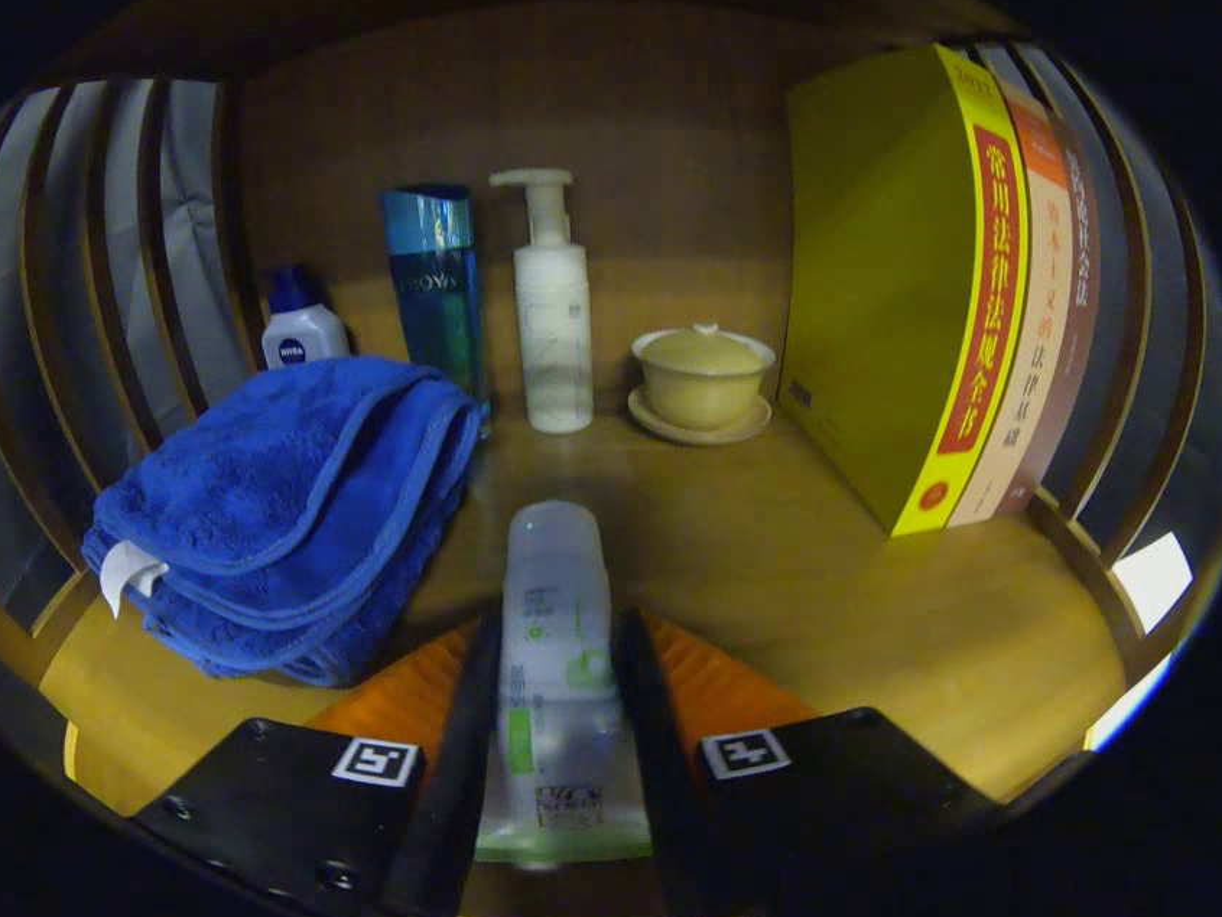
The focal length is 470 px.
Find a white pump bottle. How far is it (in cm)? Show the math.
Location: (552, 311)
Opposite edges: (516, 305), (589, 294)
Size in pixels = √((589 − 516)² + (305 − 294)²) = 74 px
Physical size ≈ 4.3 cm
Depth = focal length × physical size / size in pixels = 470 × 4.3 / 74 = 27.3 cm
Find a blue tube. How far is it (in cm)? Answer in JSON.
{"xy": [434, 283], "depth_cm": 24.2}
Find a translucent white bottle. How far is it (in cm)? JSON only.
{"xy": [556, 623], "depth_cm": 12.9}
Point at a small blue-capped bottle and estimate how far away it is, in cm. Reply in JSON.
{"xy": [301, 324], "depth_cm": 27.7}
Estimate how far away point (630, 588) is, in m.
0.183
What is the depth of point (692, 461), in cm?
26.6
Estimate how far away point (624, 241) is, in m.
0.278
